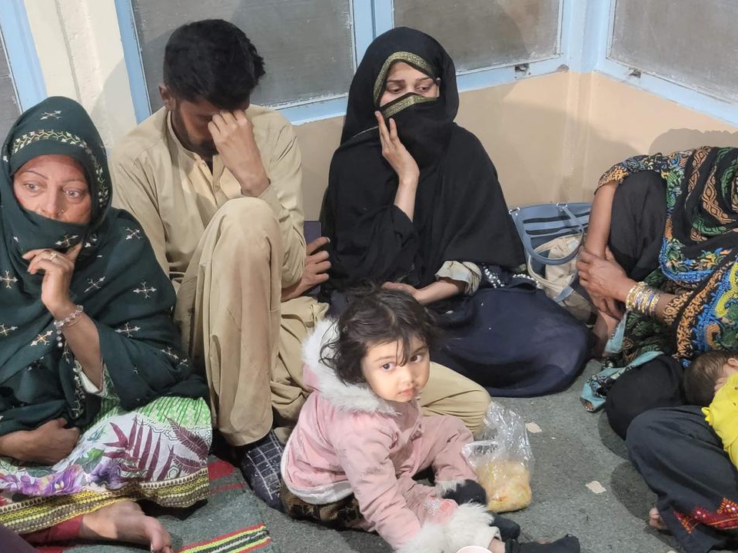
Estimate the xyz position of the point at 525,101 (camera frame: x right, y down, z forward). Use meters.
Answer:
(0.63, -0.71, 3.33)

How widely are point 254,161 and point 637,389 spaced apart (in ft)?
4.17

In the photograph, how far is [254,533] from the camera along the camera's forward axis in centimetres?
214

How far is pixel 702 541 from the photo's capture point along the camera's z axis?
201 cm

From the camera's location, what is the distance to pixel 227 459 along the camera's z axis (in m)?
2.41

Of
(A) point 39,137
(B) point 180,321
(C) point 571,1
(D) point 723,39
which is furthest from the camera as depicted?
(C) point 571,1

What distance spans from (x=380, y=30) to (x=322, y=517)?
5.69ft

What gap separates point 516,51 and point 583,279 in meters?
1.08

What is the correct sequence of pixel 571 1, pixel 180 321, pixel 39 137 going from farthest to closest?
pixel 571 1, pixel 180 321, pixel 39 137

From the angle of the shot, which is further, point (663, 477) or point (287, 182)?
point (287, 182)

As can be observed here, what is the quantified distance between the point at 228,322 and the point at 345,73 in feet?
4.05

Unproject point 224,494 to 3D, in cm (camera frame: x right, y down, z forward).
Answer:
(-39, 59, 227)

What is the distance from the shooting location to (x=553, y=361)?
2.63 meters

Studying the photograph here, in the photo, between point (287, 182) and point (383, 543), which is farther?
point (287, 182)

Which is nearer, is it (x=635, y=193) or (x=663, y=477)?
(x=663, y=477)

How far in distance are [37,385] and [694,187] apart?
6.19ft

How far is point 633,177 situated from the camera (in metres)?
2.60

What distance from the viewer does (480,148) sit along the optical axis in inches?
109

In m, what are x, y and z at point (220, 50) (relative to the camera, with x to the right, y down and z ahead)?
(-0.38, -0.58, 2.16)

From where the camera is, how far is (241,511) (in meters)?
2.20

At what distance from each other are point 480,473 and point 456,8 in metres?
1.75

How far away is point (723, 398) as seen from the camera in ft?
6.79

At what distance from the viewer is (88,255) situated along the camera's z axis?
6.84 feet
